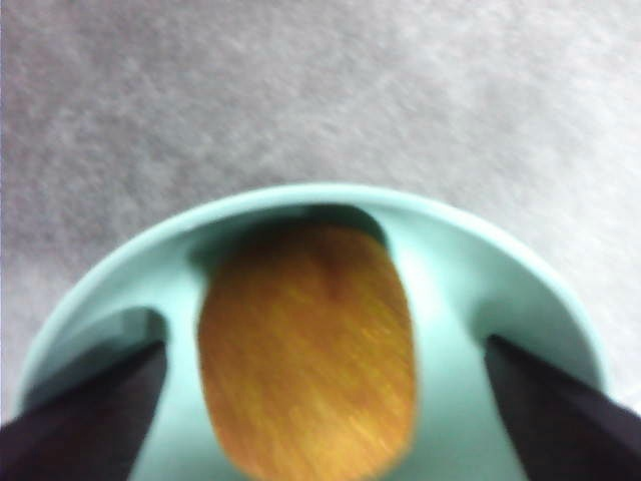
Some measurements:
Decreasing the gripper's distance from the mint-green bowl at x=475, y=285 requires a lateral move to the right.
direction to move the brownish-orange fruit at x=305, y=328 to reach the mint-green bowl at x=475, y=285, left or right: right
